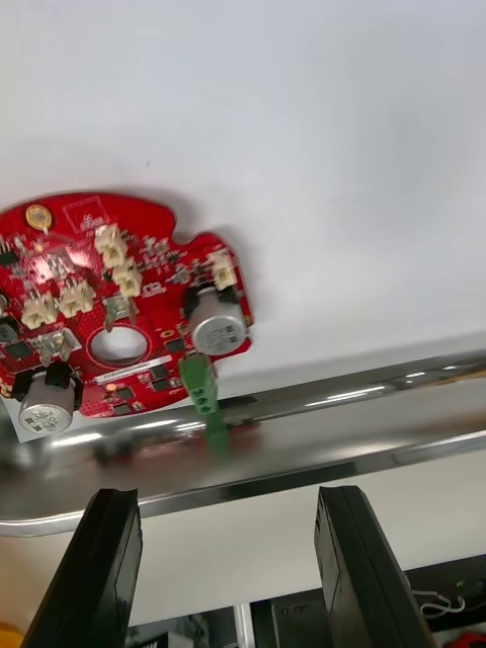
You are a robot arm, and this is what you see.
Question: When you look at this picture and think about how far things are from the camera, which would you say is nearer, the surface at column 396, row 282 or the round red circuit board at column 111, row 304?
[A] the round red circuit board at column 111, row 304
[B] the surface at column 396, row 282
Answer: A

